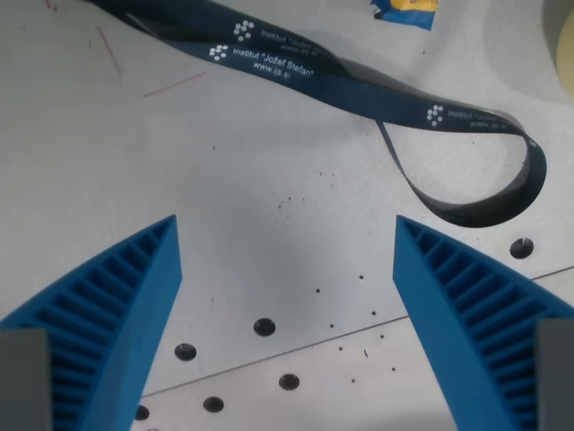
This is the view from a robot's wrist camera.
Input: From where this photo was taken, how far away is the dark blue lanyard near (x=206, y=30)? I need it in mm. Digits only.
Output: 340
